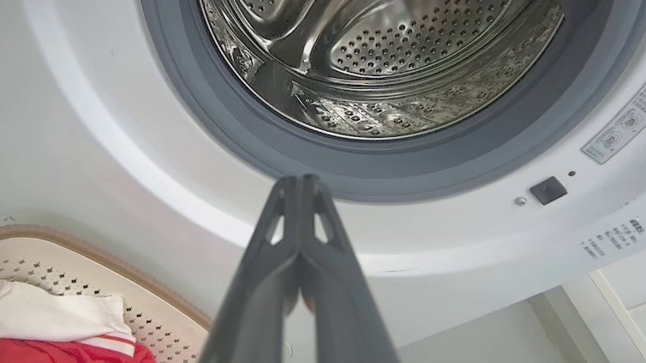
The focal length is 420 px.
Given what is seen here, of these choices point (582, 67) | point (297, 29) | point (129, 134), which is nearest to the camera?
point (582, 67)

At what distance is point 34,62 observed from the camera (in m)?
0.316

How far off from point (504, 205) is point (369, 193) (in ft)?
0.388

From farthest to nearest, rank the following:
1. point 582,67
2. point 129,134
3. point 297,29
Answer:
1. point 297,29
2. point 129,134
3. point 582,67

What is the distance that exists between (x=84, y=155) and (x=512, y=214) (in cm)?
38.8

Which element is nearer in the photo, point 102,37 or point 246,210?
point 102,37

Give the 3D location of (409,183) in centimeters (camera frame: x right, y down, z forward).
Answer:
(7.5, 0.1, 37.6)

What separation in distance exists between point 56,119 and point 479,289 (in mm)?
420

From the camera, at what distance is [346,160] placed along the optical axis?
405 millimetres

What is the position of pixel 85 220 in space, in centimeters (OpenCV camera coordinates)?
(-24.6, 4.0, 42.9)

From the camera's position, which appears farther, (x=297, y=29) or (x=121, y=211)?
(x=297, y=29)

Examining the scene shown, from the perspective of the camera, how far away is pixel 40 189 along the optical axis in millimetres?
408

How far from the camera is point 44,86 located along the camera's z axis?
33.0 centimetres

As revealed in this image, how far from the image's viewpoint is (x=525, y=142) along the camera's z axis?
33.5 centimetres

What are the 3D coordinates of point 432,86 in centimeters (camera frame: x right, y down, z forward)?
(18.3, -16.1, 71.3)

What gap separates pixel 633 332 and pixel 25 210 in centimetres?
204.3

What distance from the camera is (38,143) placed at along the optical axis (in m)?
0.370

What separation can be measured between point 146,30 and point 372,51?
47.5cm

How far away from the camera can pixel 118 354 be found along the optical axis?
0.433m

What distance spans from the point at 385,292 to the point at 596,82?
0.265 metres

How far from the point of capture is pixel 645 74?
290 mm

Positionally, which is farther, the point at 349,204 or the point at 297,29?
the point at 297,29

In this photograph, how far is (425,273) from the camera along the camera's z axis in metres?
0.416
